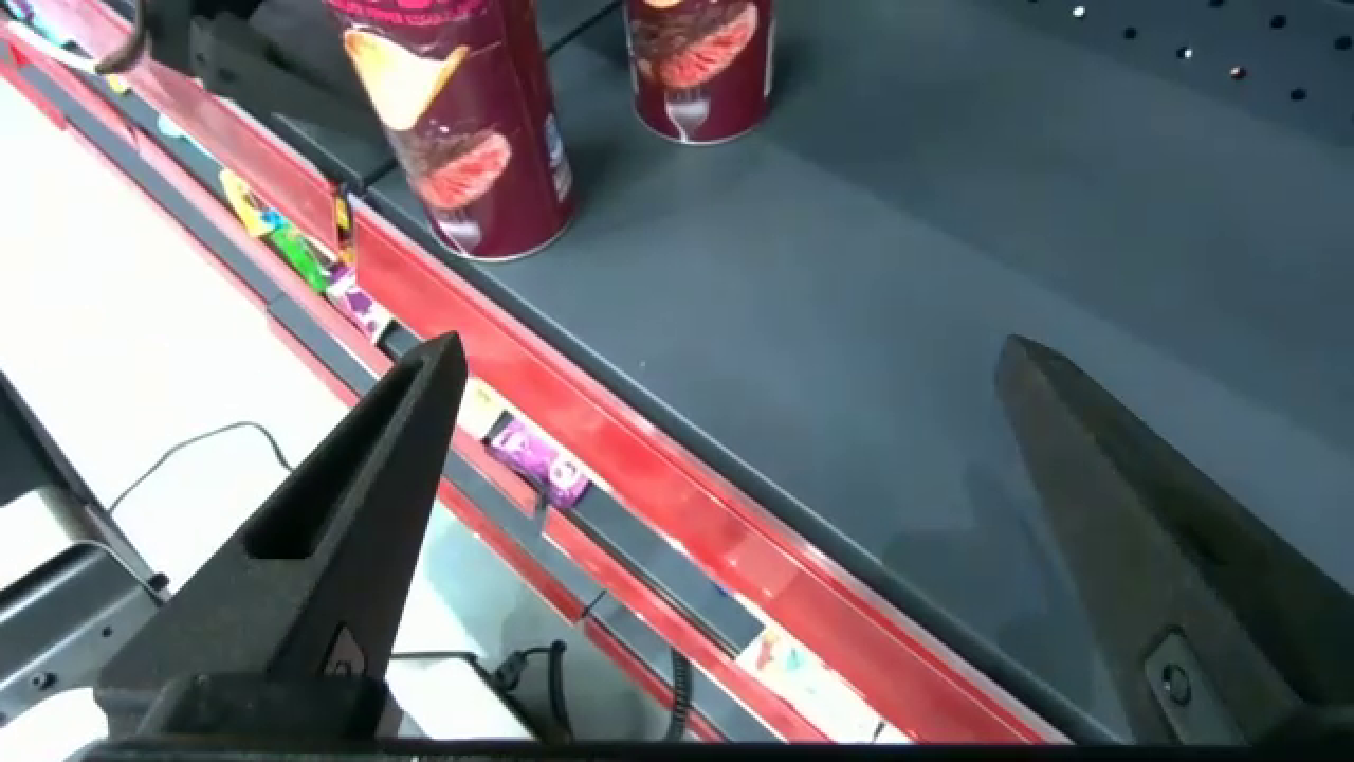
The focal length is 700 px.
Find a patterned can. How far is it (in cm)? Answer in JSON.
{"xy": [449, 56], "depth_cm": 20.5}
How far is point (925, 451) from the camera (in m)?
0.241
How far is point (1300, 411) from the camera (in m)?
0.246
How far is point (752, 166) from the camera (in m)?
0.312
